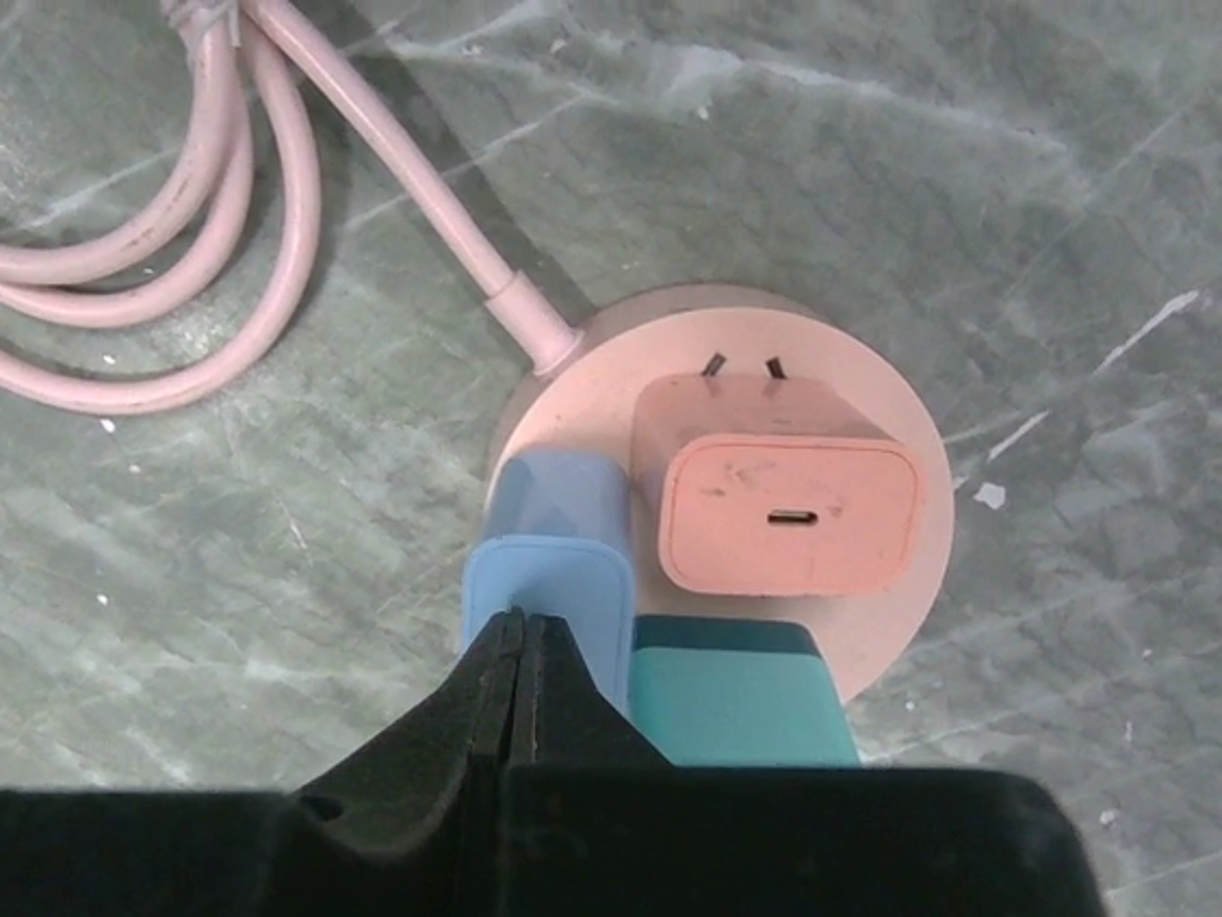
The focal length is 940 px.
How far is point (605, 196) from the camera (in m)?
0.200
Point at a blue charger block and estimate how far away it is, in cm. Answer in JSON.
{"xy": [553, 553], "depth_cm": 14.5}
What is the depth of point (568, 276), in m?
0.205
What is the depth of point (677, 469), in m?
0.149
